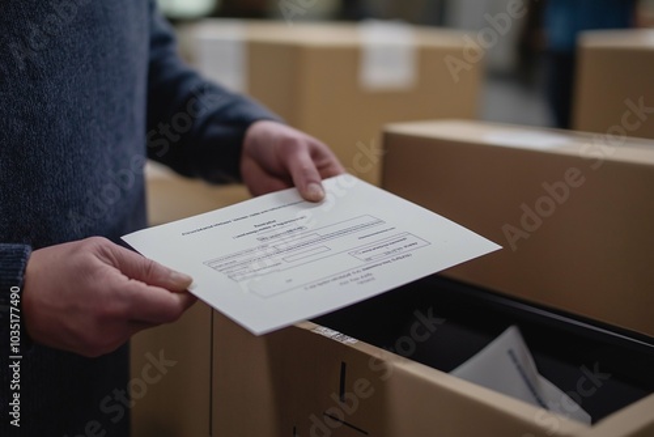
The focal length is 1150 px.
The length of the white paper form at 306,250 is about 0.27 m.
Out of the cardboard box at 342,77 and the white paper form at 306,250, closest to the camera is the white paper form.
